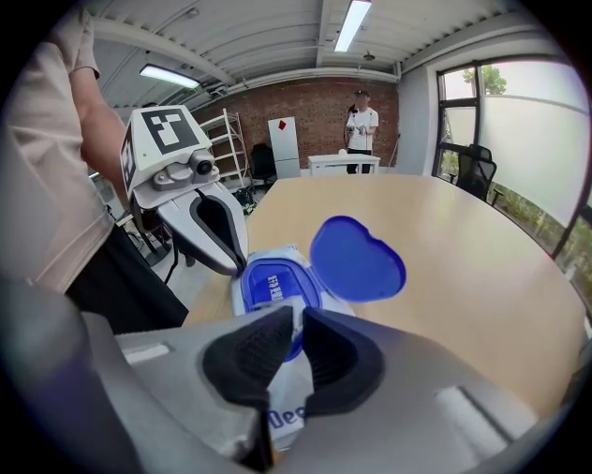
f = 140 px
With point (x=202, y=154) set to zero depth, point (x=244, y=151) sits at 309.0 centimeters.
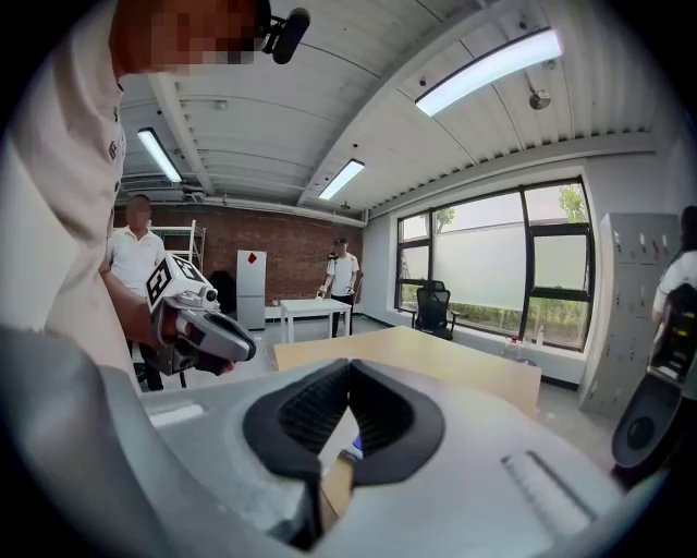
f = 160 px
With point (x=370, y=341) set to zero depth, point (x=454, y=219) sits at 181.1 centimeters.
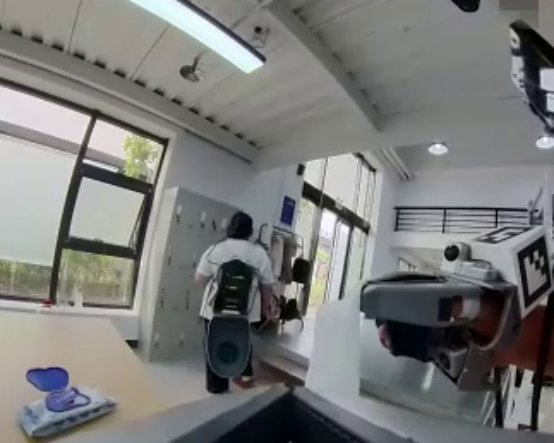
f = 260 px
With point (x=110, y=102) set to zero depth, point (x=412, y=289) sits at -246.6 centimeters.
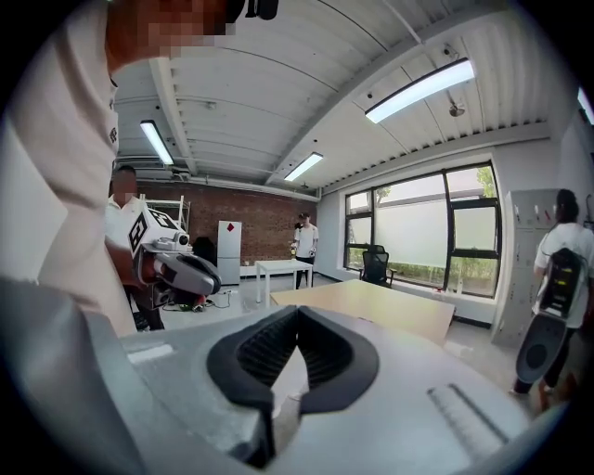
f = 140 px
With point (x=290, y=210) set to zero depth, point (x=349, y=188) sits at -78.7 centimeters.
